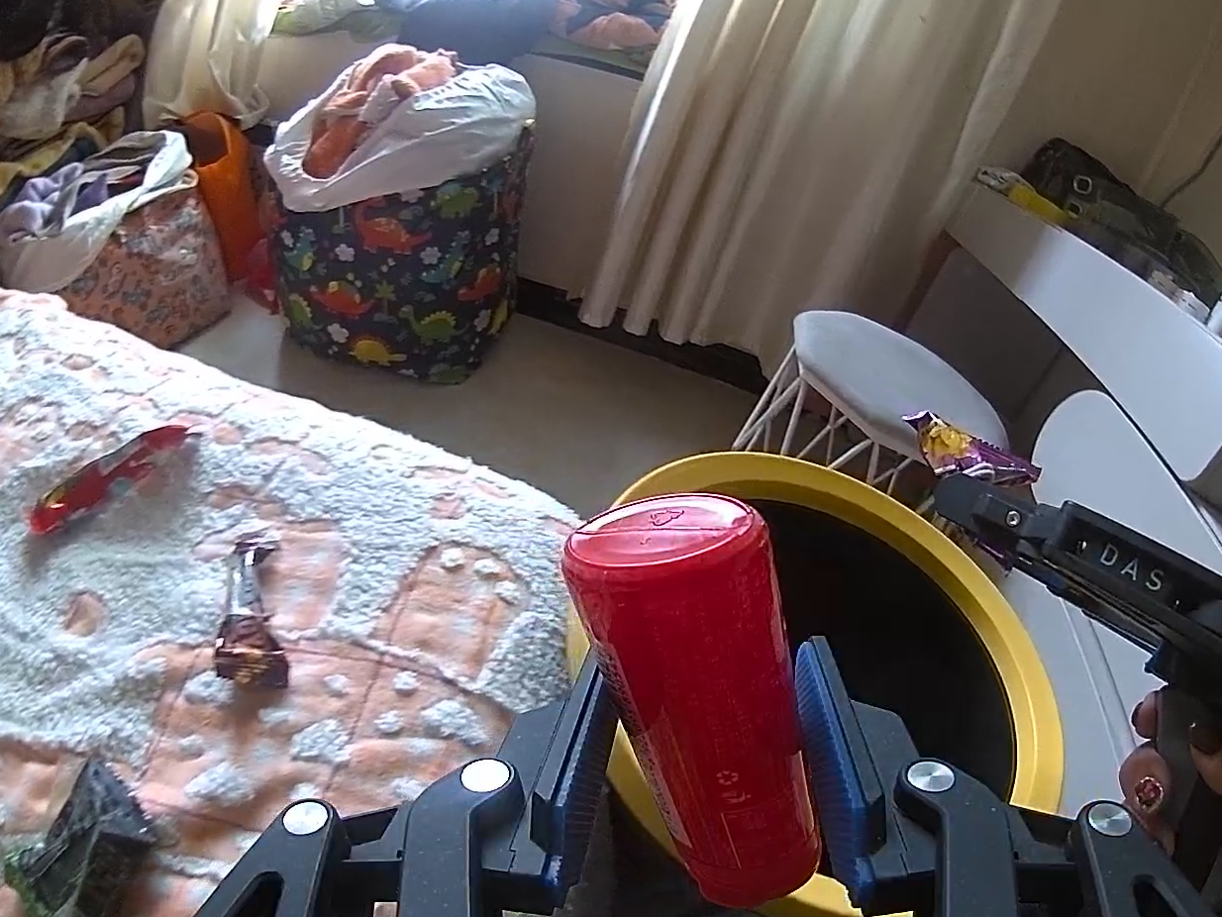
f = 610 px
The straight-line distance between the brown wrapper at (x=247, y=632) and the white desk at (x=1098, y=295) is 92.1cm.
The z-distance from the camera to the dinosaur-print laundry bag is 91.3cm.
Looking at the brown wrapper and the white desk, what sits nearer the lens is the brown wrapper.
From the lens, the upright red canister is about 9.7cm away.
